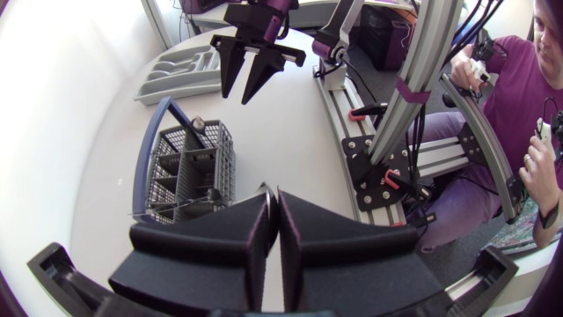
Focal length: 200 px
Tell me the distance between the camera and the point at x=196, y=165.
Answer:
The point at x=196, y=165 appears at a camera distance of 0.381 m.
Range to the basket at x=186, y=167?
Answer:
From the lens, the basket at x=186, y=167 is about 0.346 m away.
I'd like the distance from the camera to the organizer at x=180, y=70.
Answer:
The range from the camera to the organizer at x=180, y=70 is 0.677 m.
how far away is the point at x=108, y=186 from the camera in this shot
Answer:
The point at x=108, y=186 has a depth from the camera of 0.456 m.
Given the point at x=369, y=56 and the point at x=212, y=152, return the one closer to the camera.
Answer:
Between the point at x=369, y=56 and the point at x=212, y=152, the one closer to the camera is the point at x=212, y=152.
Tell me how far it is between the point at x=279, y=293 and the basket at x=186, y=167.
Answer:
Measured point to point, the point at x=279, y=293 and the basket at x=186, y=167 are 0.293 m apart.
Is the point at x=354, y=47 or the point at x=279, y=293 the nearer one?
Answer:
In this photo, of the point at x=354, y=47 and the point at x=279, y=293, the one closer to the camera is the point at x=279, y=293.
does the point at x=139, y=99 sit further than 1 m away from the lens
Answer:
No
